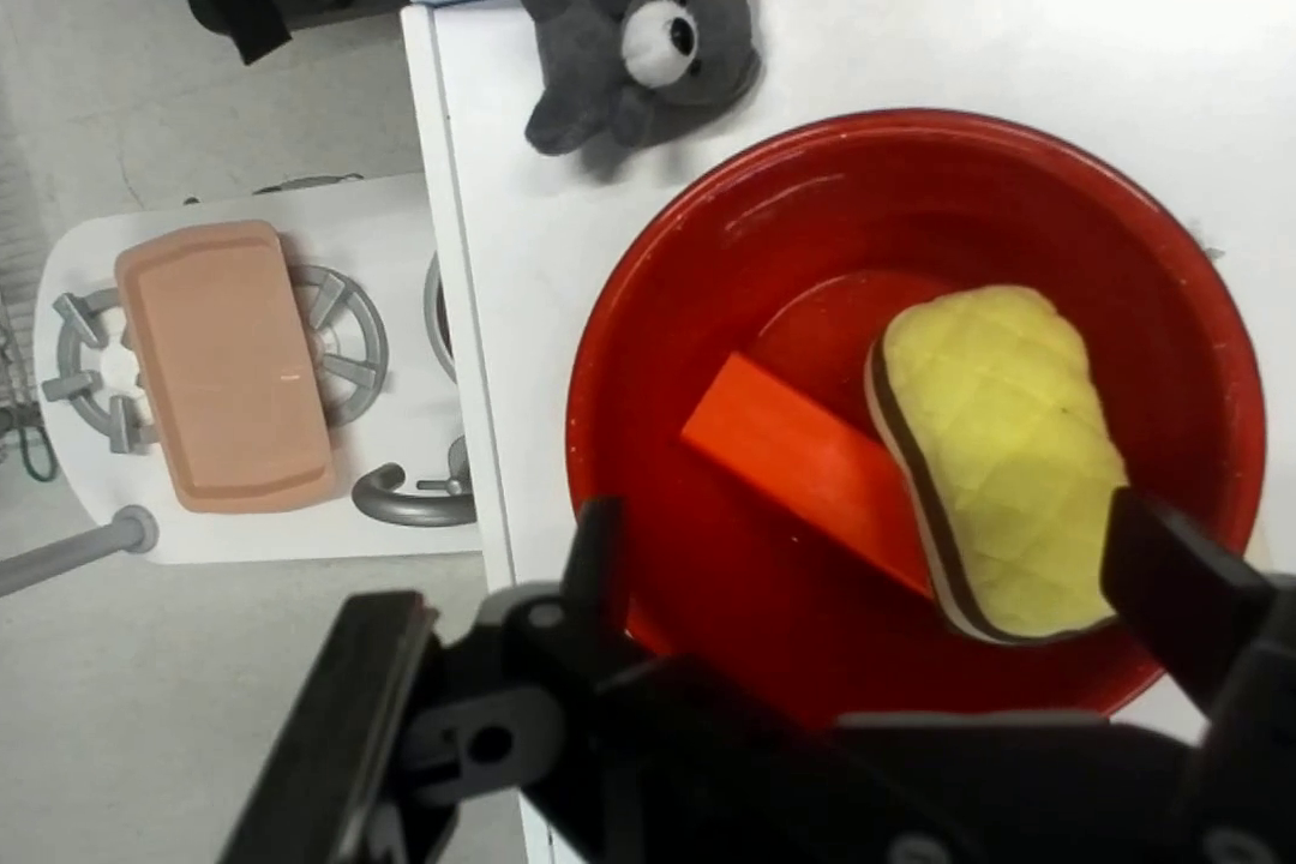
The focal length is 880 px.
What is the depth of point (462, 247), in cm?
27.2
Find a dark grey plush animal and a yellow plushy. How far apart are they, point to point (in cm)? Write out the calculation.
Dark grey plush animal: pixel (647, 72), depth ~ 21.6 cm
Yellow plushy: pixel (1007, 445), depth ~ 20.2 cm
Gap in the image plane ~ 12.4 cm
Depth gap = 21.6 - 20.2 = 1.4 cm
Distance = sqrt(gap in the image plane**2 + depth gap**2) = sqrt(12.4**2 + 1.4**2) = 12.5 cm
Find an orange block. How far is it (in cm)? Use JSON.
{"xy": [802, 462], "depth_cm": 24.2}
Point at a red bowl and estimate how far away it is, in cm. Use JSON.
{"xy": [714, 277], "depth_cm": 23.6}
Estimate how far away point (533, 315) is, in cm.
27.3
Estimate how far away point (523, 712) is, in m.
0.113
